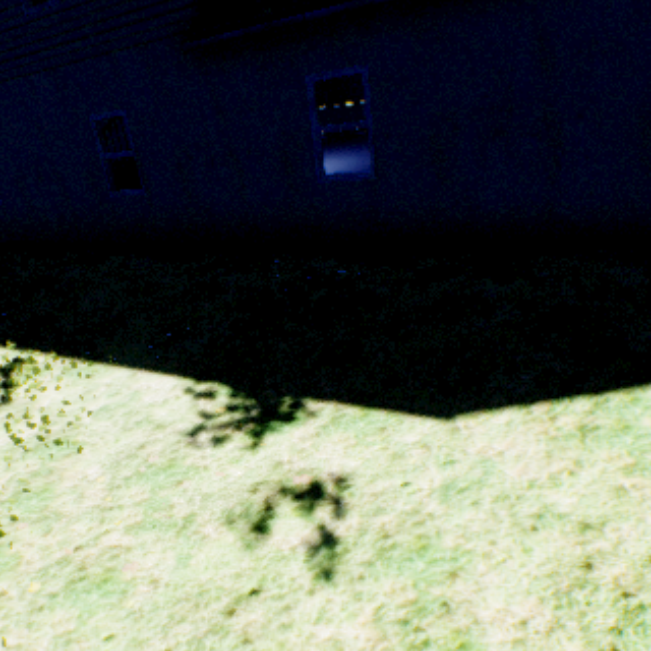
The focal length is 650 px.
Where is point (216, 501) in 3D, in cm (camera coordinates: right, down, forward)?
(-93, 151, 534)

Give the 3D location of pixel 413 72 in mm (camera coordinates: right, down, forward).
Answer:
(1079, -3392, 10254)

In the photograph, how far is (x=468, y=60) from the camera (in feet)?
32.4

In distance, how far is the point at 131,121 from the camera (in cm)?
1292

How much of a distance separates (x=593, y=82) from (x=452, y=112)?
1.70 m

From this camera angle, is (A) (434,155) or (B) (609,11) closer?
(B) (609,11)

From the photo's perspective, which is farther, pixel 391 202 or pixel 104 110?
pixel 104 110

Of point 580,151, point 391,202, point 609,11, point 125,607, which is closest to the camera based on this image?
point 125,607

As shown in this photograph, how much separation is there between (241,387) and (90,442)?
1.78m

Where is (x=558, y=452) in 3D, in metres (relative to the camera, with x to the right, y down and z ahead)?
(1.80, 1.06, 5.57)

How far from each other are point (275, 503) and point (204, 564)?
86 cm

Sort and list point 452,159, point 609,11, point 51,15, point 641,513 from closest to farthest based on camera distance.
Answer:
point 641,513
point 609,11
point 452,159
point 51,15

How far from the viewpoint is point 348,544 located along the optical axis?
4729mm

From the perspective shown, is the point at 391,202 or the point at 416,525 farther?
the point at 391,202

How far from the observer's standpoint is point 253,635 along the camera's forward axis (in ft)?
13.0

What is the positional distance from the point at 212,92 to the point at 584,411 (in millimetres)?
8532

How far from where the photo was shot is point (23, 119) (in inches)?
563

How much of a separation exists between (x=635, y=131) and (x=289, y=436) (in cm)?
603

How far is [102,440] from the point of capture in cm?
650

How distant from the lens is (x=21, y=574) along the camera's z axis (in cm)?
465

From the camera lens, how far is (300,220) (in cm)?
1203

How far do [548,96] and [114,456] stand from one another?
23.5ft

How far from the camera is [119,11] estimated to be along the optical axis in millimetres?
12088
